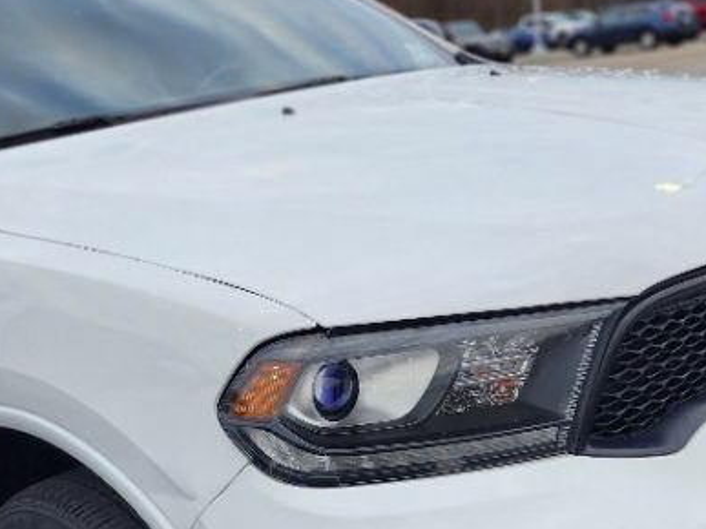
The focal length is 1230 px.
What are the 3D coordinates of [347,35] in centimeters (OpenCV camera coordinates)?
(-2, -62, 344)

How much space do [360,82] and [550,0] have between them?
7835 centimetres

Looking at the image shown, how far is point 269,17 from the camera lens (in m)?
3.35

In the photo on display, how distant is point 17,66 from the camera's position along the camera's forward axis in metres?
2.79

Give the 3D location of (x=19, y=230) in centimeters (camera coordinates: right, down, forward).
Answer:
(-58, -6, 211)

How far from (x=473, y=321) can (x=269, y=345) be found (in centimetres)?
28

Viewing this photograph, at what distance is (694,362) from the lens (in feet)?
5.90

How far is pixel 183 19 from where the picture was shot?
10.4 ft

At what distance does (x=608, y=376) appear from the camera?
1712 millimetres

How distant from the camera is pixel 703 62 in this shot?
89.7ft

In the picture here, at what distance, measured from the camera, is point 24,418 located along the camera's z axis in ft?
6.59

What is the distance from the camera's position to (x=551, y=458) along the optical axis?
1.67m

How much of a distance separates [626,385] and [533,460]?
178 millimetres

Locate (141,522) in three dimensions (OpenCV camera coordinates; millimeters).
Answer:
(-328, 399, 1863)

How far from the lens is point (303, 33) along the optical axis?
10.9 ft
